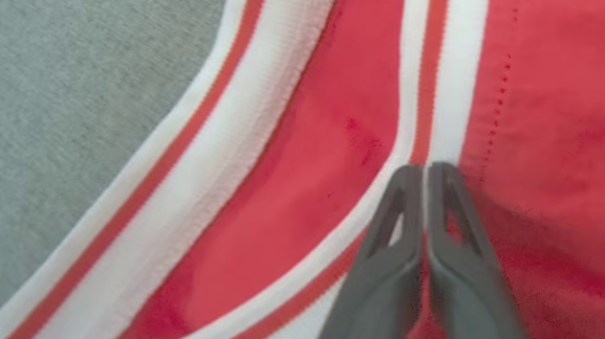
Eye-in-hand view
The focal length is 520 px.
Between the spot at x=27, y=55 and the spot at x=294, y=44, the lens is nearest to the spot at x=294, y=44.
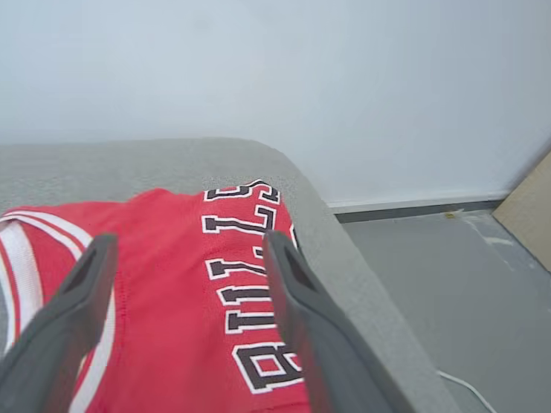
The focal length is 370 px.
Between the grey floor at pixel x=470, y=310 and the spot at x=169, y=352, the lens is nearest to the spot at x=169, y=352.
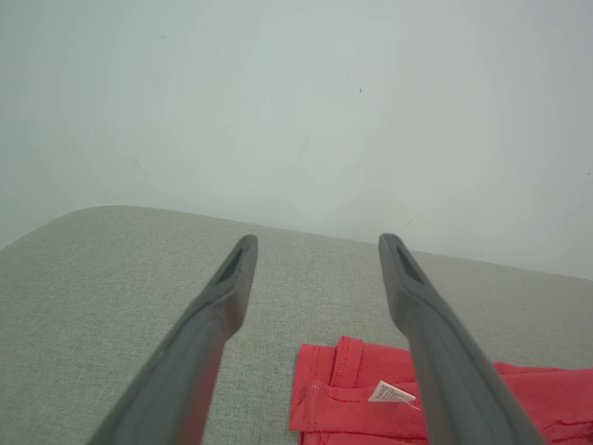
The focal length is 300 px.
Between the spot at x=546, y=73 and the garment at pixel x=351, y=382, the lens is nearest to the garment at pixel x=351, y=382.
